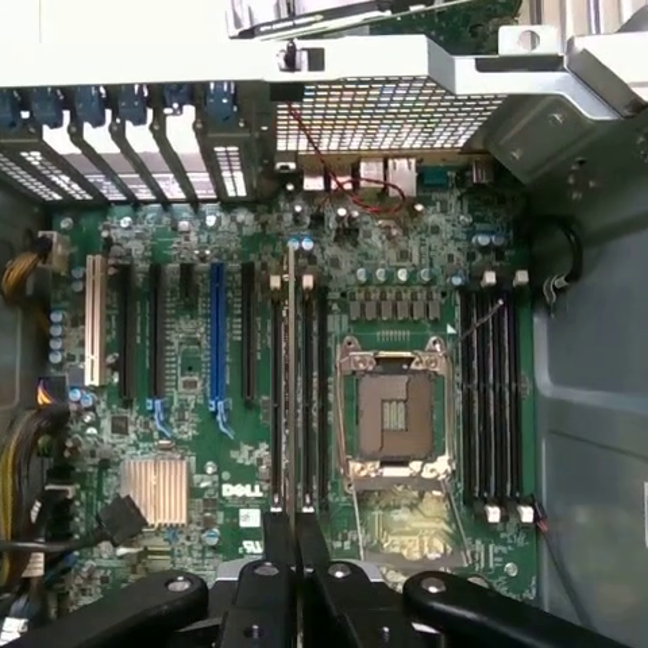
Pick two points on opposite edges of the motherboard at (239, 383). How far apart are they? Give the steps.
Physical span ≈ 30.8 cm
Edge pixels: (69, 387), (532, 378)
Span in the image = √((532 - 69)² + (387 - 378)²) = 463 px
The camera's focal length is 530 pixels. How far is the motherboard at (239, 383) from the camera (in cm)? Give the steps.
Depth = focal length × physical span / span in the image = 530 × 30.8 / 463 = 35.3 cm
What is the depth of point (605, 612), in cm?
27.3
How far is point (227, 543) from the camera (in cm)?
35.2
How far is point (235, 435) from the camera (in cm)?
35.5
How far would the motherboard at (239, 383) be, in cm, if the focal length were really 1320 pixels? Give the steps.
Depth = focal length × physical span / span in the image = 1320 × 30.8 / 463 = 87.8 cm
